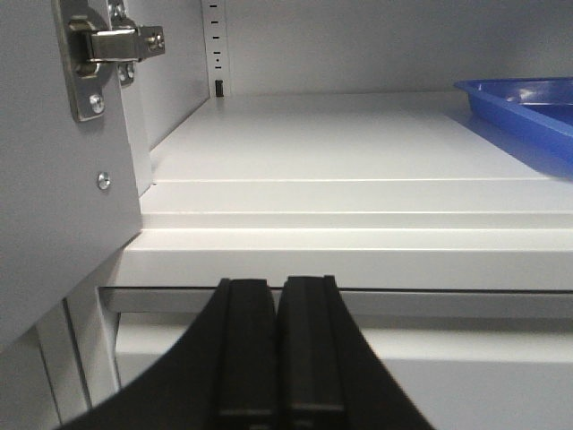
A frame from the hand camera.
Which of these two is further from the camera: point <312, 85>, point <68, 14>? -> The farther one is point <312, 85>.
What is the depth value of point <82, 199>? -> Somewhere near 20 centimeters.
whether point <482, 167> is farther from the viewer than point <49, 120>
Yes or no? -> Yes
